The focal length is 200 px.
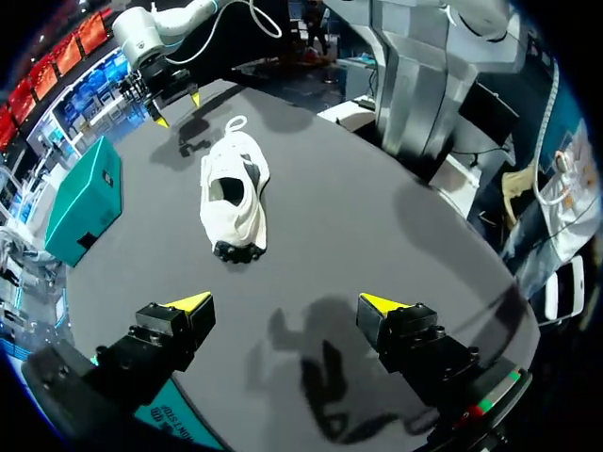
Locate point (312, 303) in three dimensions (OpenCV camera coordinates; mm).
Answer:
(25, 112, 270)

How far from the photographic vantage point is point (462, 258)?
0.273m

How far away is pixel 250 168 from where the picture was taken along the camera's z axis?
0.321 metres

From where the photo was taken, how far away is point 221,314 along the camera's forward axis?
268 millimetres

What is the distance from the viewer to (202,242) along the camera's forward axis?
0.334 meters

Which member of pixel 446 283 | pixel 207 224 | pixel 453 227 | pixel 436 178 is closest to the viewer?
pixel 207 224

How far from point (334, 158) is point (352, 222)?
0.162 meters

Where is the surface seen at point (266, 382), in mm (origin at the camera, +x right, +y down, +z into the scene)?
(-40, 219, 212)

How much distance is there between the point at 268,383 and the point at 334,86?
3054mm

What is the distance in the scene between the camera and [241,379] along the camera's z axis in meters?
0.214

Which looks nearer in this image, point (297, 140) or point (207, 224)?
point (207, 224)

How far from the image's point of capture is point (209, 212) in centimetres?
22.4

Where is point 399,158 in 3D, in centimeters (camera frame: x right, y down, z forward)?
(42.1, -27.0, 69.7)

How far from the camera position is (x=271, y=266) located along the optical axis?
304 millimetres

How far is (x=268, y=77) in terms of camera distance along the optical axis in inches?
102.32

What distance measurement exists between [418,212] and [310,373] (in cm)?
33.3

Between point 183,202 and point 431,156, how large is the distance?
0.889 m

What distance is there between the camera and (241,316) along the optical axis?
265 mm

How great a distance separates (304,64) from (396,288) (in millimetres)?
4095

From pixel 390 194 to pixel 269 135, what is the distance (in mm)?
326

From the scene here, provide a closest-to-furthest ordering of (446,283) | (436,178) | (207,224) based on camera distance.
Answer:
(207,224), (446,283), (436,178)

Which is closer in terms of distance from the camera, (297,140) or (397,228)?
(397,228)
